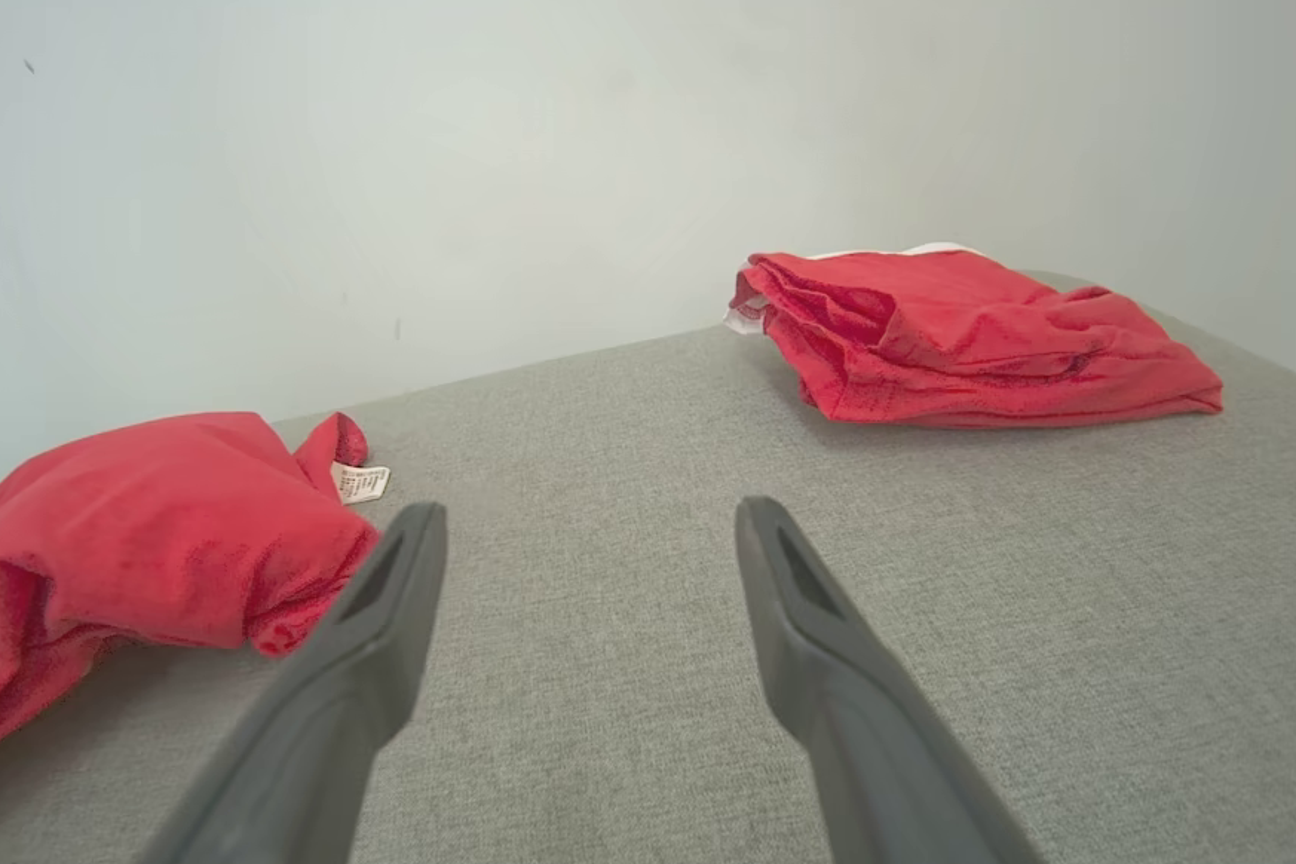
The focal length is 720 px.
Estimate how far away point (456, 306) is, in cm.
60.4
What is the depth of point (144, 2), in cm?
48.2
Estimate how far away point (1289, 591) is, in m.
0.212
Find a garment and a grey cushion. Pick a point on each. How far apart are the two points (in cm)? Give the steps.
Garment: pixel (922, 337), depth ≈ 26.8 cm
Grey cushion: pixel (1219, 612), depth ≈ 21.0 cm
Difference across the image ≈ 11.5 cm
Depth difference = 26.8 − 21.0 = 5.8 cm
Total distance = √(difference across the image² + depth difference²) = √(11.5² + 5.8²) = 12.9 cm
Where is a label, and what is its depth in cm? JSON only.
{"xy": [361, 481], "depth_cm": 34.6}
